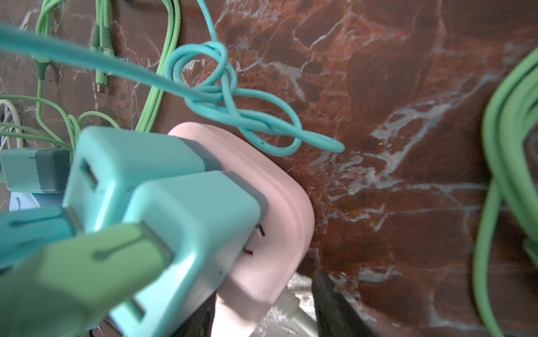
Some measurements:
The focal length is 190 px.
Operator: Would you be wrong to say the teal plug @ (120, 158) is in neither the centre nor the right of the picture?
Robot: no
Operator: Plotting raw top-origin pixel (x, y) centers on a standard y-up chart, which point sits nearer the chart's top, the pink rounded power strip @ (253, 286) or the teal plug @ (120, 158)?
Robot: the pink rounded power strip
Operator: If the teal plug @ (120, 158) were put where the pink rounded power strip @ (253, 286) is and the pink rounded power strip @ (253, 286) where the teal plug @ (120, 158) is, would the pink rounded power strip @ (253, 286) be moving away from the camera?
Robot: no
Operator: Is it true or false that the teal plug @ (120, 158) lies on the side of the pink rounded power strip @ (253, 286) opposite the right?
Robot: true
Operator: If the pink rounded power strip @ (253, 286) were put where the teal plug @ (120, 158) is and the teal plug @ (120, 158) where the pink rounded power strip @ (253, 286) is, would the teal plug @ (120, 158) be moving toward the camera?
Robot: no
